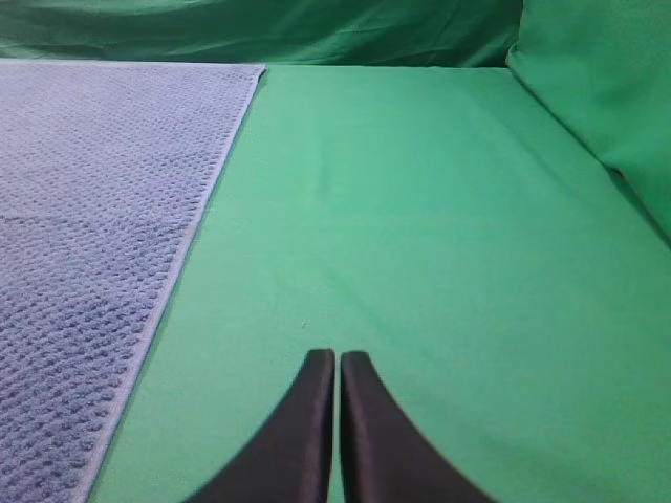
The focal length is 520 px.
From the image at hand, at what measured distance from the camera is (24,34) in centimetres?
70.8

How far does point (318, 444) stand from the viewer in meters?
0.079

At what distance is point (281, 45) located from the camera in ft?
2.290

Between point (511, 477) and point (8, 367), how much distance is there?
0.260m

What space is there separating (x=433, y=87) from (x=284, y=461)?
23.09 inches

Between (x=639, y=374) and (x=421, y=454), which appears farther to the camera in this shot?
(x=639, y=374)

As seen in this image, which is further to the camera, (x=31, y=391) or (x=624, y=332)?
(x=624, y=332)

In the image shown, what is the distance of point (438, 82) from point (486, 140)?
0.158 metres

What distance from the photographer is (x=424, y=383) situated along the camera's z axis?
0.899 ft

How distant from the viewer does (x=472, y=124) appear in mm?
528

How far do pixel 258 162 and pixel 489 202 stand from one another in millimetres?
202

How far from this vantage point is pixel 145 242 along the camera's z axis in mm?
366

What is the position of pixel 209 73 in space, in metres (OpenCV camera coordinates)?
(-0.156, -0.204, 0.643)

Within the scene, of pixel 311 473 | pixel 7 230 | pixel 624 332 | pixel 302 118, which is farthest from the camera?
pixel 302 118

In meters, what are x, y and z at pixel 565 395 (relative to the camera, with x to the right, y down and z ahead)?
(0.119, 0.082, 0.269)

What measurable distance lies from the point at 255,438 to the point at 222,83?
591mm

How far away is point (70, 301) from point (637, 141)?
42.7 centimetres

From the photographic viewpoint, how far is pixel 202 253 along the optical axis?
36.1cm

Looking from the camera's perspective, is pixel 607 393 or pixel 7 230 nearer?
pixel 607 393

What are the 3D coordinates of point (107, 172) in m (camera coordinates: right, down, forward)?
(-0.196, -0.056, 0.446)

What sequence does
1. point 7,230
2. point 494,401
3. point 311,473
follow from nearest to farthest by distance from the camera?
point 311,473 < point 494,401 < point 7,230

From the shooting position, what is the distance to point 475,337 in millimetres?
299

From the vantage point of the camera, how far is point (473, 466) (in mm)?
238
